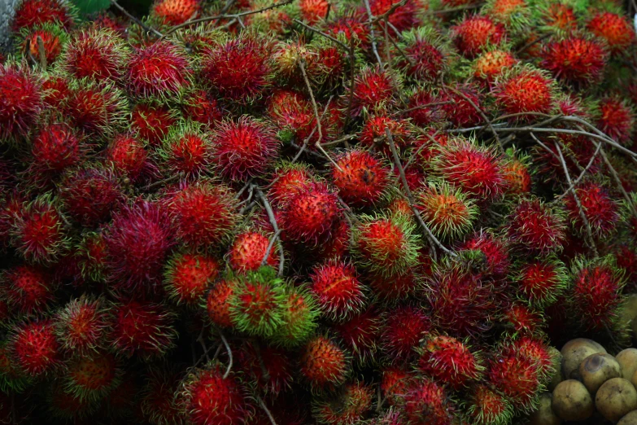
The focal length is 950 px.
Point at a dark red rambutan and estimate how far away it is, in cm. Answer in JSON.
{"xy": [138, 245], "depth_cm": 67.1}
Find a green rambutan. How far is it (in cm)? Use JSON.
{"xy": [189, 277], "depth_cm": 67.4}
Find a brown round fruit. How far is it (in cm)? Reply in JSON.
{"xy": [572, 400], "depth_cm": 74.1}
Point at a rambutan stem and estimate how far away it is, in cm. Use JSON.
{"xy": [411, 198], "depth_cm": 74.2}
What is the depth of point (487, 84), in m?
0.85
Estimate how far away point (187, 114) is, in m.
0.77
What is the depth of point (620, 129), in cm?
88.9
